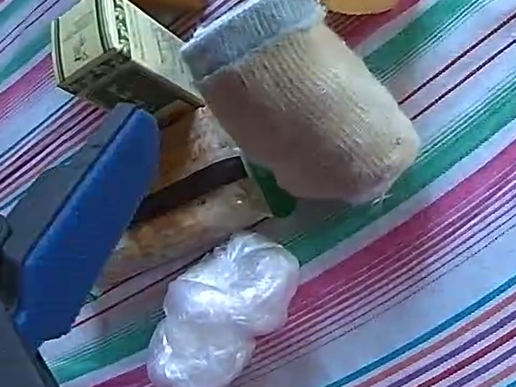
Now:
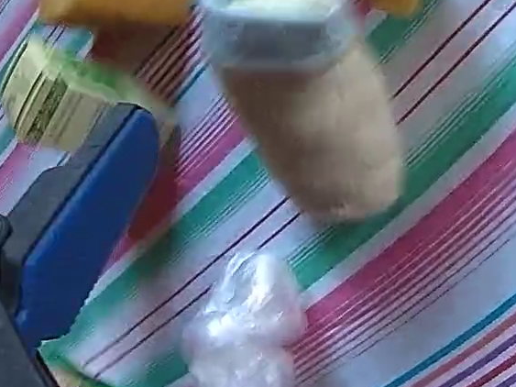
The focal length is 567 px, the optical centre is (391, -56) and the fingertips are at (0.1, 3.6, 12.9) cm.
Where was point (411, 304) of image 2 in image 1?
[396, 292]
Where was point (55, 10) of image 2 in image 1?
out of view
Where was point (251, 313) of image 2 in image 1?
[235, 294]
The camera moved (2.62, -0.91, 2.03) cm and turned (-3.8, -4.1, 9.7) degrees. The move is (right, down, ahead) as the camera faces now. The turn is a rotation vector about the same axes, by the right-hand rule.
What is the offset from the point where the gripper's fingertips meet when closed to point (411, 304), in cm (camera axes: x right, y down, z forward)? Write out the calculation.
In image 1: (396, 292)
Lens distortion: too large to triangulate
Estimated depth ≈ 15.4 cm
Right of the camera ≈ 0.6 cm
Down from the camera ≈ 11.5 cm
From the fingertips = (right, down, depth) − fingertips = (0.6, 11.5, 15.4) − (0.1, 3.6, 12.9) = (0.5, 7.9, 2.5) cm
If I closed now, would that point be between the fingertips? no
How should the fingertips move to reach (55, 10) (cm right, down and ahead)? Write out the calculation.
In image 1: out of view, so can't triangulate
Estimated depth ≈ 23.4 cm
Right of the camera ≈ -16.0 cm
Down from the camera ≈ 3.2 cm
From the fingertips = (right, down, depth) − fingertips = (-16.0, 3.2, 23.4) − (0.1, 3.6, 12.9) = (-16.1, -0.4, 10.5) cm
If I closed now, would that point be between the fingertips? no
